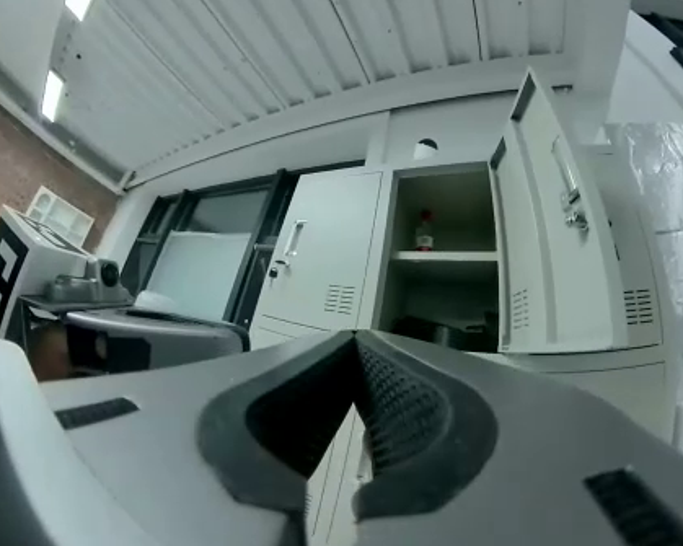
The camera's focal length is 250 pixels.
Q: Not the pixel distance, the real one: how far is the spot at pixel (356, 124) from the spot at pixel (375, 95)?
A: I get 227 mm.
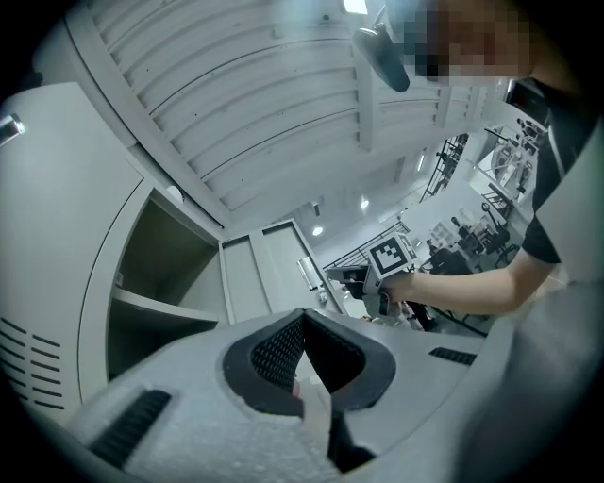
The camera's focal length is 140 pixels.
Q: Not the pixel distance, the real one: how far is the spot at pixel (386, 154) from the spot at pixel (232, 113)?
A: I get 1764 mm.
